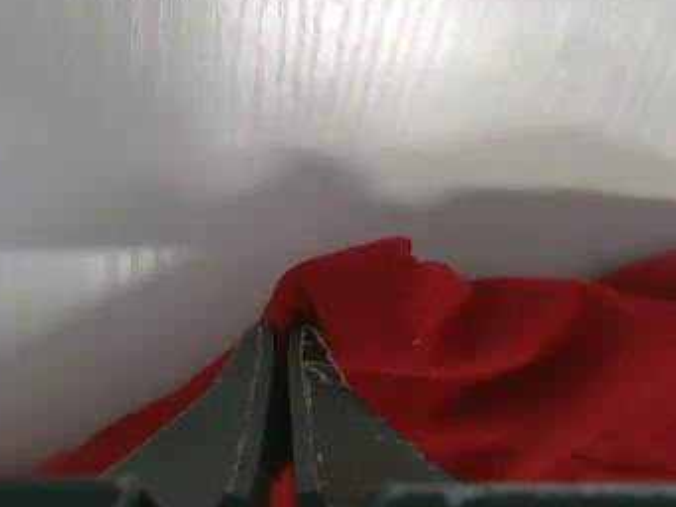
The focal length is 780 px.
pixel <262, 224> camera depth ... 16 cm
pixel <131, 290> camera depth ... 16 cm
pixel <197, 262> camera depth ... 16 cm
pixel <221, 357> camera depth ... 17 cm
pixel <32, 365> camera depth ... 16 cm
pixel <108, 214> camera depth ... 15 cm
